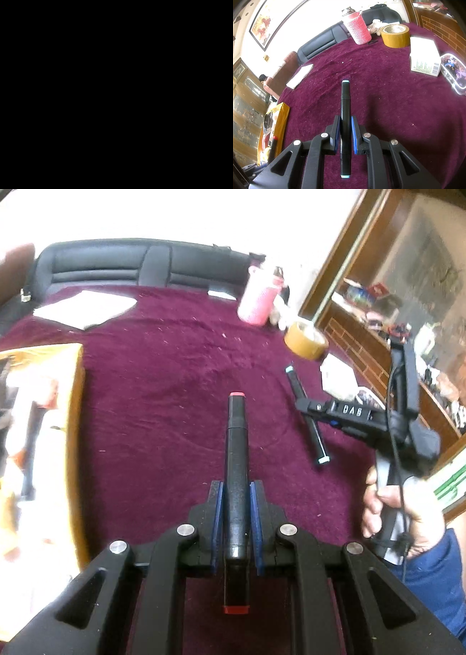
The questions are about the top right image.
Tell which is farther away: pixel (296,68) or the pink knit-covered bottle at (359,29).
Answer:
pixel (296,68)
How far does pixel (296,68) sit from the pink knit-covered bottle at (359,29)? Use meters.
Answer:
1.587 meters
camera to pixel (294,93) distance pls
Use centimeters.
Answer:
34.8 centimeters
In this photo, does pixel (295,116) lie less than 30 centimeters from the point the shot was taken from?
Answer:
yes
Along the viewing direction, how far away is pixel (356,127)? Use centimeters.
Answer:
8.7 centimeters
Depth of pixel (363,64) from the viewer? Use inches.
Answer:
8.7 inches
